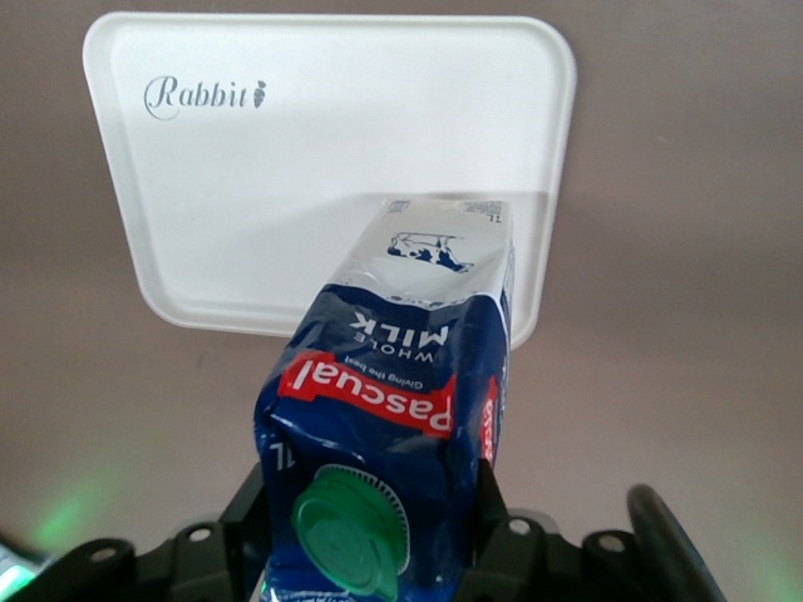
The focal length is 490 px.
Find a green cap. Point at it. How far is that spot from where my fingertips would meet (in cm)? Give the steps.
Where the fingertips would meet: at (372, 479), depth ~ 16.4 cm
Green cap: at (349, 529), depth ~ 11.9 cm
Forward = object depth - fingertip depth = 11.9 - 16.4 = -4.5 cm
Right of the fingertips ~ -0.3 cm
Down from the fingertips ~ -0.4 cm
Total distance = sqrt(forward**2 + right**2 + down**2) = sqrt((-4.5)**2 + (-0.3)**2 + (-0.4)**2) = 4.5 cm
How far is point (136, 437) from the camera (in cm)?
46.0
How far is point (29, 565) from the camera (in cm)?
58.2
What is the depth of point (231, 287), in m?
0.366
